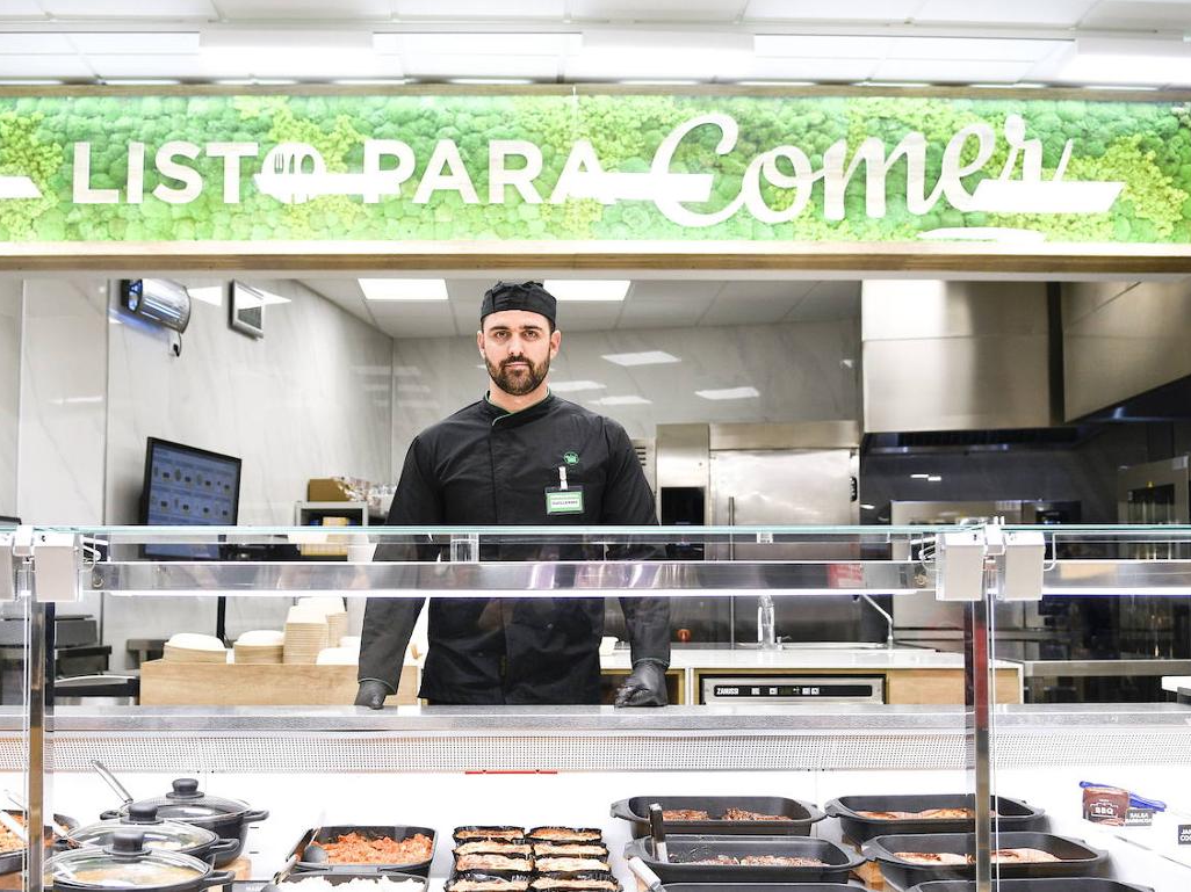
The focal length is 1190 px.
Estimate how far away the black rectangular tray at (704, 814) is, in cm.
173.0
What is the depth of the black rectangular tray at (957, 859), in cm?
163.6
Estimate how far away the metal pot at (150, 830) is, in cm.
148.9
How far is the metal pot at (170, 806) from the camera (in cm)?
163.8
